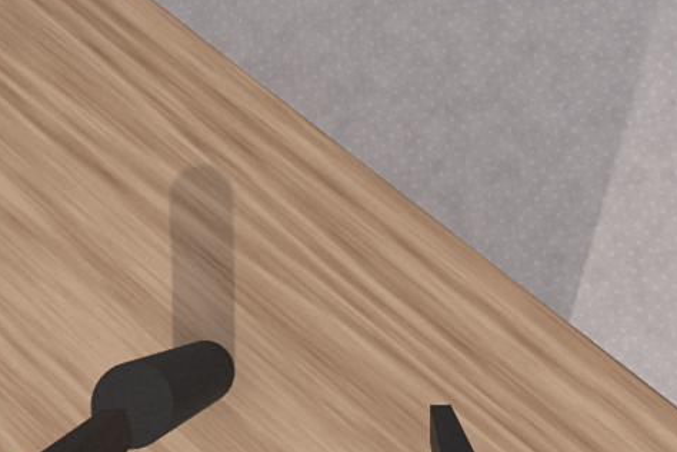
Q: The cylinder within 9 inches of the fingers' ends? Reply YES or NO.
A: YES
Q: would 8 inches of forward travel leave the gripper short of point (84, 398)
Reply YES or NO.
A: NO
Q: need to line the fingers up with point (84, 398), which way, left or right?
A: Left for point (84, 398).
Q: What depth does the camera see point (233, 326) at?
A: It's 10.6 inches away.
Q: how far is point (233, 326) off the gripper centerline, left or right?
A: 2.8 inches to the left, more or less.
